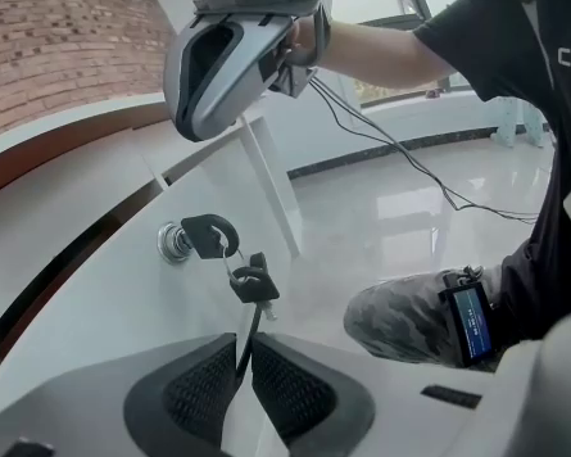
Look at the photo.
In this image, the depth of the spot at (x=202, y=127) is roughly 4 inches.
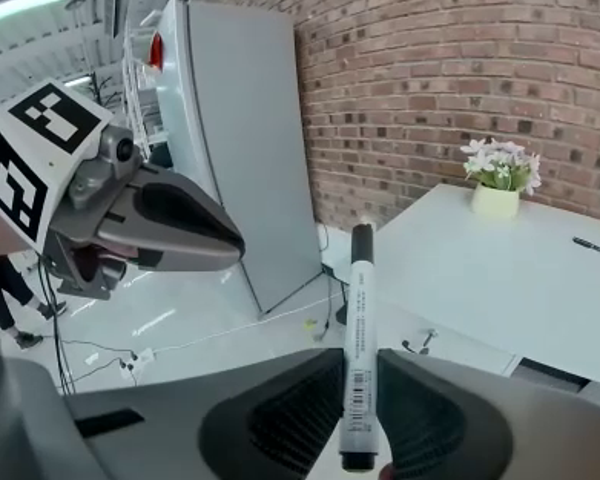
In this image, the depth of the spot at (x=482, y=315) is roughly 10 inches.
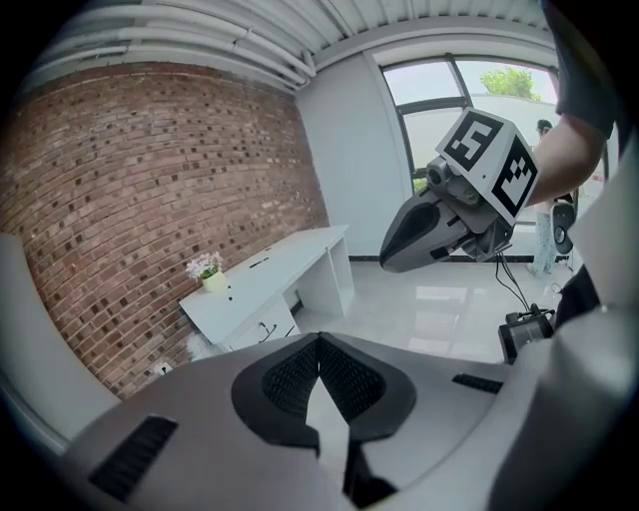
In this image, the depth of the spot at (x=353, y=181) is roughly 71 inches.
